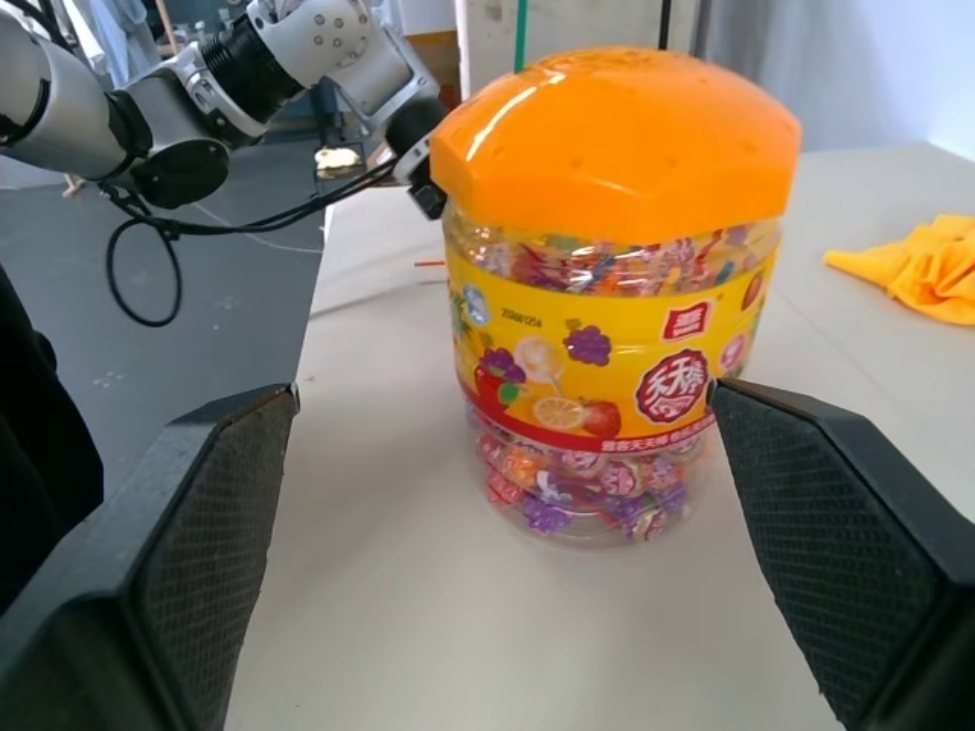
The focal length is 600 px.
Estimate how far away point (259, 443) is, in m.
0.08
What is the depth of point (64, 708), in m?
0.05
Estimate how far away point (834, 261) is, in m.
0.52
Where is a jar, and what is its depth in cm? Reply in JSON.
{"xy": [611, 250], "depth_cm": 21.0}
